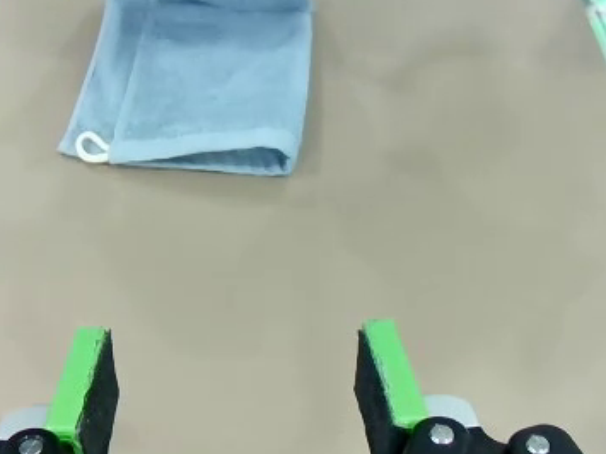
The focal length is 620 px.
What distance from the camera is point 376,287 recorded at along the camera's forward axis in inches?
16.36

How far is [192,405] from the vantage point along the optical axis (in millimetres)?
372

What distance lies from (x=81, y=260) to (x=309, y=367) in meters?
0.17

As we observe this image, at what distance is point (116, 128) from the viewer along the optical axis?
461mm

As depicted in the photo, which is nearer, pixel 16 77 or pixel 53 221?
pixel 53 221

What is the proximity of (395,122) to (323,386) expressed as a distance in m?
0.21

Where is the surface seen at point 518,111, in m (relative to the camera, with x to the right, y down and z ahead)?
(0.182, -0.094, 0.494)

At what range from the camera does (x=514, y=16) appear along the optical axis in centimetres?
55.0

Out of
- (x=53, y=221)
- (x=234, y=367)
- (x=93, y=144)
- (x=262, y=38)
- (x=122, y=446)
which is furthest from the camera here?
(x=262, y=38)

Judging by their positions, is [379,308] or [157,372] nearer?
[157,372]

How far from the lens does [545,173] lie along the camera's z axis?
467 millimetres

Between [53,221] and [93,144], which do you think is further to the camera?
[93,144]

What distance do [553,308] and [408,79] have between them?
219mm

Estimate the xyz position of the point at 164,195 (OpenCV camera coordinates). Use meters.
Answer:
(-0.099, -0.022, 0.439)

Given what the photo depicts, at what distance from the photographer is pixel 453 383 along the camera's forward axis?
38.7 centimetres

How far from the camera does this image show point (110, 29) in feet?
1.63

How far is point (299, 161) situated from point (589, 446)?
0.957 ft

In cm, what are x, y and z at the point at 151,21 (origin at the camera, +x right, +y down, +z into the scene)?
(-13.0, -17.9, 50.7)

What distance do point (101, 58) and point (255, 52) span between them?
13.0cm

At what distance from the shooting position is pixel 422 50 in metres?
0.52

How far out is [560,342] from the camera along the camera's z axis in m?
0.40

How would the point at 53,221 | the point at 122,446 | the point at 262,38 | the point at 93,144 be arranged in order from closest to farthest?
the point at 122,446 → the point at 53,221 → the point at 93,144 → the point at 262,38

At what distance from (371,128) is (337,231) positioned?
0.09 metres
